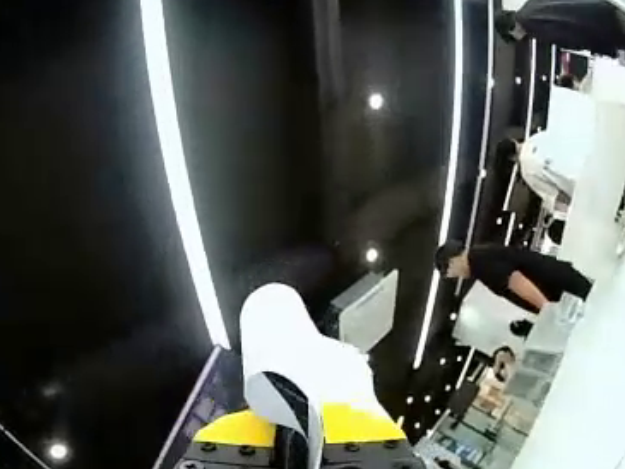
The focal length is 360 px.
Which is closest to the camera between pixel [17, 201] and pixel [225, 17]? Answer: pixel [17, 201]
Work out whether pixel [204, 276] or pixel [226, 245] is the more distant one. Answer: pixel [226, 245]
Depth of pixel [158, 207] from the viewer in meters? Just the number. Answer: 2.10
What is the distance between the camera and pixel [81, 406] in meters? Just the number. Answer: 2.03
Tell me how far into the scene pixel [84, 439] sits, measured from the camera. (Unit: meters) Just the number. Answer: 2.09
